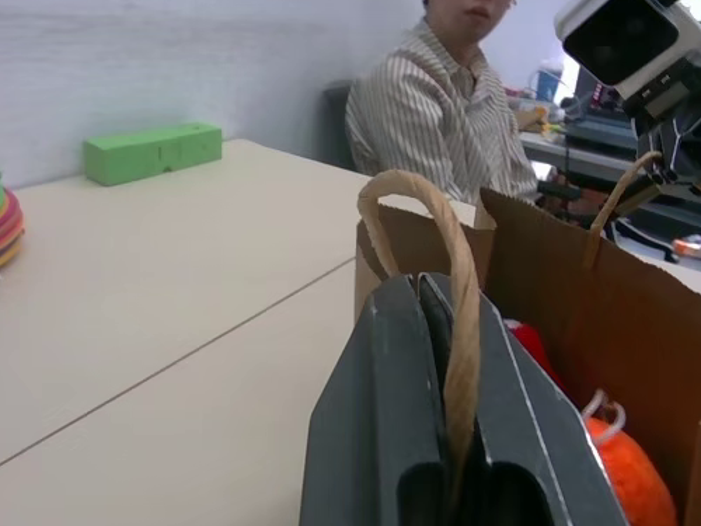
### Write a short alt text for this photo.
A robot gripper at a pale table beside a brown paper bag, with a person in a striped shirt sitting in the background.

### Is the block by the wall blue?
No, the block by the wall is green.

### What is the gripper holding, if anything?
The gripper is holding the twisted paper handle of a brown paper bag.

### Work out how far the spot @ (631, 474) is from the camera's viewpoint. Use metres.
Around 0.238 meters

